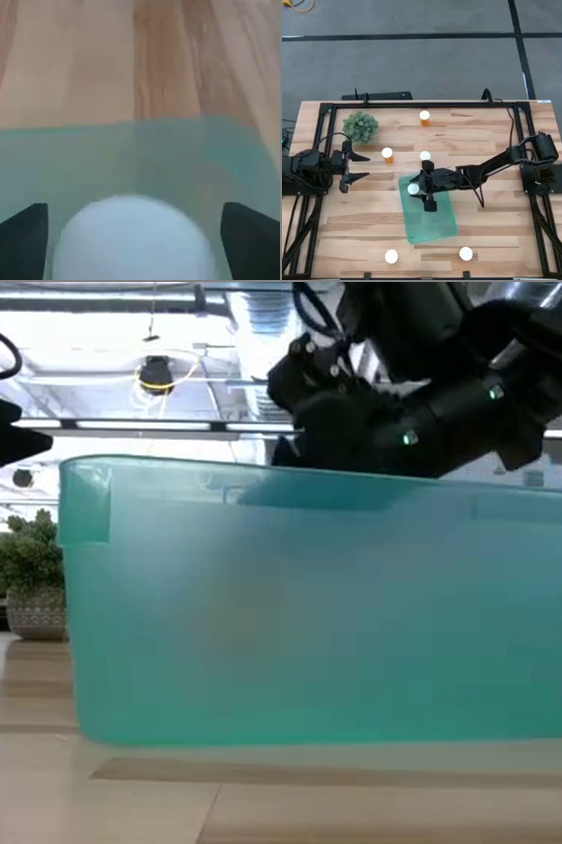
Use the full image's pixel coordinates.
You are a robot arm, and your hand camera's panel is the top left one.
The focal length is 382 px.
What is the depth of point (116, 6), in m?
0.332
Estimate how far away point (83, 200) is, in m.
0.193
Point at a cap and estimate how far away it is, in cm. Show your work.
Pixel: (131, 258)
Endpoints: (52, 275), (214, 275)
Apparent size = 214 - 52 = 162 px
Physical size ≈ 4.1 cm
Depth = focal length × physical size / apparent size = 382 × 4.1 / 162 = 9.7 cm
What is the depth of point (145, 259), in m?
0.094
